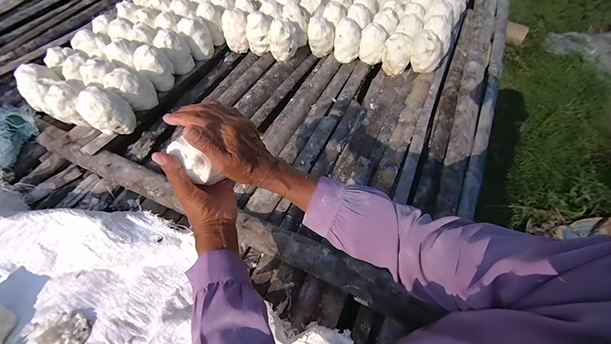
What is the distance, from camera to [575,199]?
1.178 meters

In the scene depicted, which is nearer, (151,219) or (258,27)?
(151,219)

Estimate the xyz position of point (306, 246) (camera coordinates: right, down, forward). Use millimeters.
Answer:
(2, 135, 484)

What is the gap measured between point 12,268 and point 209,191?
44.9cm

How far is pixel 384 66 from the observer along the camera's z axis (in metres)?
0.784

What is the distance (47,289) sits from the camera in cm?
48.7

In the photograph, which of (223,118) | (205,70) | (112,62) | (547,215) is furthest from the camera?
(547,215)

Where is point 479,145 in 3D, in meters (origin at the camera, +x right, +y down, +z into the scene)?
(0.419, -0.064, 0.645)

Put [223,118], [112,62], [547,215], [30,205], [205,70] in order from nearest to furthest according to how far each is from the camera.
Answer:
[223,118] < [30,205] < [112,62] < [205,70] < [547,215]

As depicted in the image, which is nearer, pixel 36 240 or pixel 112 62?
pixel 36 240

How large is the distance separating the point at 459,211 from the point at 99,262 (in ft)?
2.319

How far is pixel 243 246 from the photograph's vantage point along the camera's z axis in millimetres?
514

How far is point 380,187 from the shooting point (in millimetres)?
585

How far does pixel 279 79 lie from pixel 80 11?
71.1 cm

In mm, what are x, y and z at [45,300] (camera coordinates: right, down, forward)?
(-463, 228, 476)

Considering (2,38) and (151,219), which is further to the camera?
(2,38)

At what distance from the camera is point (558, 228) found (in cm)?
112.0

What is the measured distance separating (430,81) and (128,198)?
31.55 inches

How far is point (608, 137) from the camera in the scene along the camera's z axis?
1.301m

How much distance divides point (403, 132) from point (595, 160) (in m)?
1.273

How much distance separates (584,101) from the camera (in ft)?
4.615

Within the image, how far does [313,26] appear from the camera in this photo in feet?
2.502

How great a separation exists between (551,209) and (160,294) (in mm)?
1495
